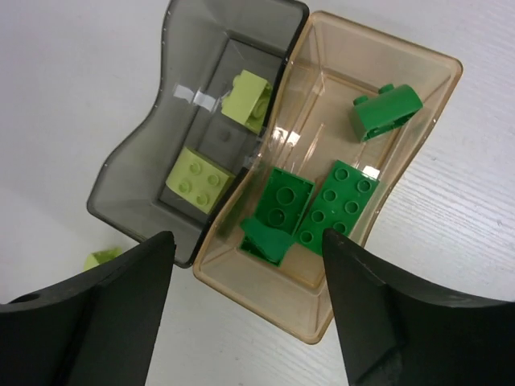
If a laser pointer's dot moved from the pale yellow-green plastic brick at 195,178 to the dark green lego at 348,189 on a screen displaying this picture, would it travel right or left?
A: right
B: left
A

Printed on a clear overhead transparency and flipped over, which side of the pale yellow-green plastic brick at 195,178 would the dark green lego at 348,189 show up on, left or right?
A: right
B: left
B

